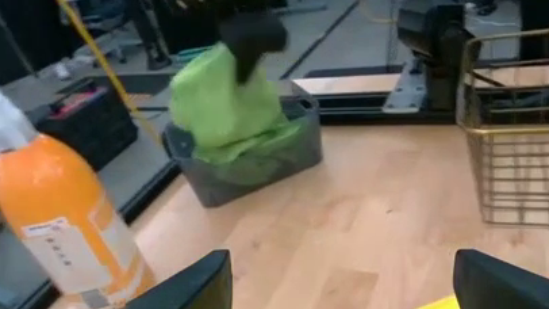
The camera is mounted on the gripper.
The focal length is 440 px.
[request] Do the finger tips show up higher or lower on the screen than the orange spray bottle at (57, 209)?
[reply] lower
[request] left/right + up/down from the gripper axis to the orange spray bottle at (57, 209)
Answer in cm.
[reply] 22.3cm to the left, then 8.1cm down
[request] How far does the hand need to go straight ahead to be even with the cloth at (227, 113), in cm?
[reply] 43.5cm
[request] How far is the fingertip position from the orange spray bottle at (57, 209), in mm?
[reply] 347mm
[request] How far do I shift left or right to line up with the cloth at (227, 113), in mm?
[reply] 102mm to the left
